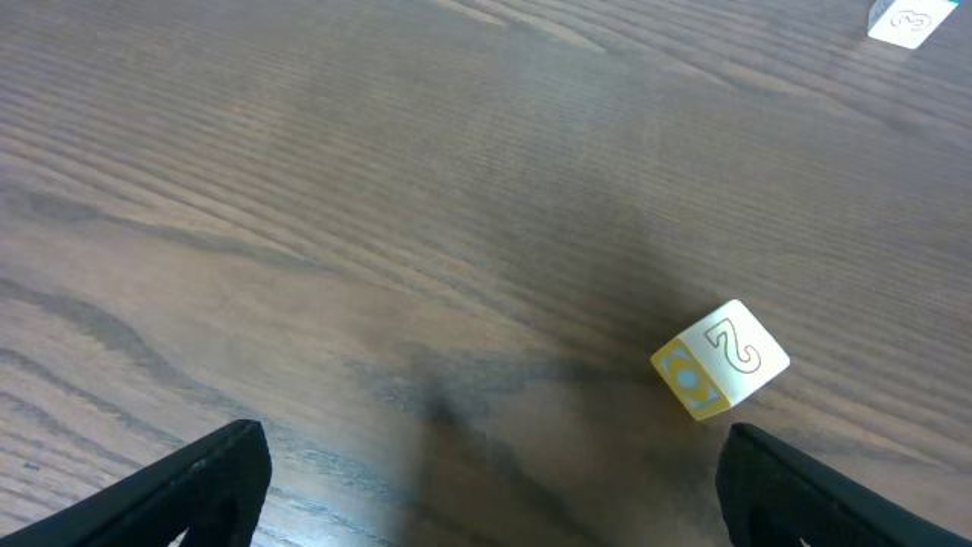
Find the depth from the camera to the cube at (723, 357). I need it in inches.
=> Looks like 6.7 inches.
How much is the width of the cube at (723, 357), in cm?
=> Around 4.0 centimeters, I'd say.
